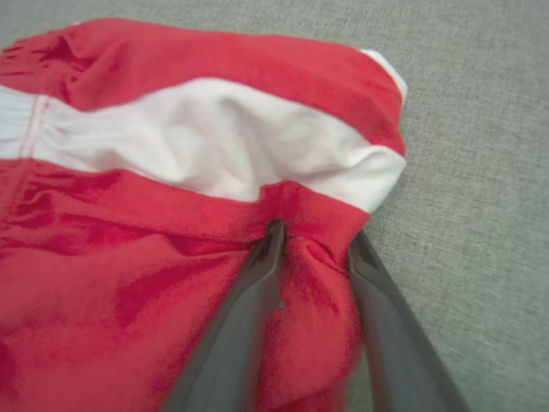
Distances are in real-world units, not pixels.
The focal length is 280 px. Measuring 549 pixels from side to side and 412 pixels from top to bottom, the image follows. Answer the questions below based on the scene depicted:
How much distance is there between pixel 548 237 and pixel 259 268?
0.312ft

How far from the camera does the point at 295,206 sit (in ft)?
0.296

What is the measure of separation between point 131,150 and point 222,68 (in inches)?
1.40

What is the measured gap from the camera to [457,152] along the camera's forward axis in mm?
98

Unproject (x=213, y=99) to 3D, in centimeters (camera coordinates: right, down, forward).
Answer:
(-1.5, -2.7, 7.2)

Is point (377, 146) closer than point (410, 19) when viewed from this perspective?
Yes

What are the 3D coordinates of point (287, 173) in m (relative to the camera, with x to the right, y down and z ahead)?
(0.004, -0.010, 0.086)

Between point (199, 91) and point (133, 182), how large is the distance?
35 mm

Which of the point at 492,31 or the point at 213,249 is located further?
the point at 492,31

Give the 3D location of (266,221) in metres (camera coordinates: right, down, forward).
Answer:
(-0.002, 0.005, 0.093)

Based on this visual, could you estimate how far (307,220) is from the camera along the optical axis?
8.9 cm

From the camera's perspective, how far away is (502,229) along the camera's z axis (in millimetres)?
87

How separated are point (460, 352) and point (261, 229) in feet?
0.236

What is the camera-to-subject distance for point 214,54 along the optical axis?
0.077m

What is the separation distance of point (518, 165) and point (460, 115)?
0.091ft

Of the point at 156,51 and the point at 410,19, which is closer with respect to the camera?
the point at 156,51

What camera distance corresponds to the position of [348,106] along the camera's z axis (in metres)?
0.075

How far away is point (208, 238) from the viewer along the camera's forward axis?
0.088 metres

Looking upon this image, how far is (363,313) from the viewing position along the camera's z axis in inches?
2.76

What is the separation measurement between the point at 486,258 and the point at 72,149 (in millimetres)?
136

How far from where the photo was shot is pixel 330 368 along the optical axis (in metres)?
0.074
